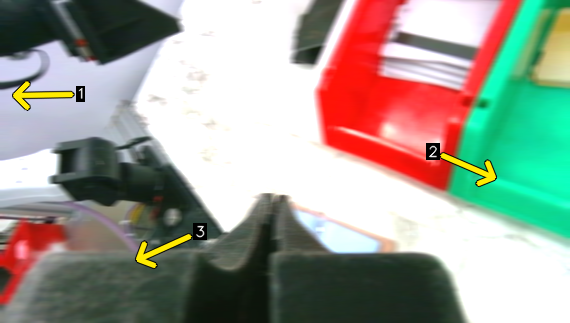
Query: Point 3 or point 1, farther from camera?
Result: point 1
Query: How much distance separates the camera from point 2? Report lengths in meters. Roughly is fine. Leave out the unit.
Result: 0.19
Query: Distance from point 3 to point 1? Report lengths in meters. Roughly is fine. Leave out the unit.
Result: 0.74
